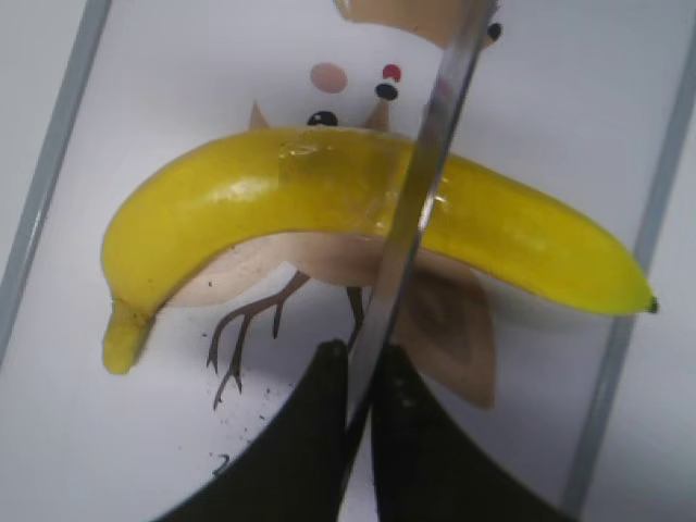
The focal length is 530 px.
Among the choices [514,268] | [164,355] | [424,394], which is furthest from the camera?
[164,355]

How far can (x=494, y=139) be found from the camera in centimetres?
19.9

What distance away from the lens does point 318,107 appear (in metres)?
0.193

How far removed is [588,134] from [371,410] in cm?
15.1

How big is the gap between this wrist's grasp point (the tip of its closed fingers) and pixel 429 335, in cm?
8.3

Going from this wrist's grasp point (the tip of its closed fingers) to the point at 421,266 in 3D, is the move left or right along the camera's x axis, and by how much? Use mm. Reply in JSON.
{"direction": "right", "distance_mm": 24}

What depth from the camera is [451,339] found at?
0.655 feet

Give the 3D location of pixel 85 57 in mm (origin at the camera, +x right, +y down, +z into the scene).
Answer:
(-93, -66, 188)

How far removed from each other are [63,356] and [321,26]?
14.9cm

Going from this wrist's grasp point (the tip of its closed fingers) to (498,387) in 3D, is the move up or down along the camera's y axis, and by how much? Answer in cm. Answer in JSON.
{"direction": "down", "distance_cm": 2.2}

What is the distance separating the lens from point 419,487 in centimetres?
7.0

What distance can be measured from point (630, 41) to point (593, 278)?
3.80 inches

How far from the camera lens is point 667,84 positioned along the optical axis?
0.204 metres

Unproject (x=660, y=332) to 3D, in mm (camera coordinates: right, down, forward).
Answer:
(122, 35, 212)

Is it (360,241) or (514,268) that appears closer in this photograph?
(514,268)

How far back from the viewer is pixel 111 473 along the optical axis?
194 millimetres

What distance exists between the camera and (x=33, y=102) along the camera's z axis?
190 mm

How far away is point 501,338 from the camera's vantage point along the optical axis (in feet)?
0.661

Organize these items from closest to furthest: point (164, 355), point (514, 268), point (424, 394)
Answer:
point (424, 394), point (514, 268), point (164, 355)

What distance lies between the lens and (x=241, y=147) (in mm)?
162

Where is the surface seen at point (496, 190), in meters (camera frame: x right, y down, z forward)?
(0.046, -0.017, 0.168)

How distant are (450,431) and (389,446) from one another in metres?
0.011

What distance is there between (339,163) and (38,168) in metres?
0.110

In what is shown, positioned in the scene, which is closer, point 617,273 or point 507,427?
point 617,273

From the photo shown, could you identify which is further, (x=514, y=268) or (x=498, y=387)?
(x=498, y=387)

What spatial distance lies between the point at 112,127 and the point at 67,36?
36 mm

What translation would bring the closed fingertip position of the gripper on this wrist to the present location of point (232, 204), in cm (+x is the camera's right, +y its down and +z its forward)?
(-3.8, -4.4, 4.1)
